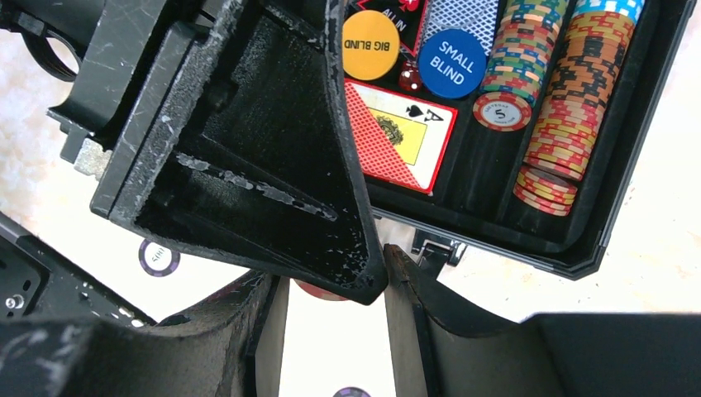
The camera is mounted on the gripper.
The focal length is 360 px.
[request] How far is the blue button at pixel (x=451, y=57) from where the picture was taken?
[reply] 0.255 metres.
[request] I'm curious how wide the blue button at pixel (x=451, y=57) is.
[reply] 0.048 metres.
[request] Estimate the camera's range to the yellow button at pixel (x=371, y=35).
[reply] 0.257 metres.
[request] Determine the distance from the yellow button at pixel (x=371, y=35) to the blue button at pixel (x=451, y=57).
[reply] 0.060 metres.
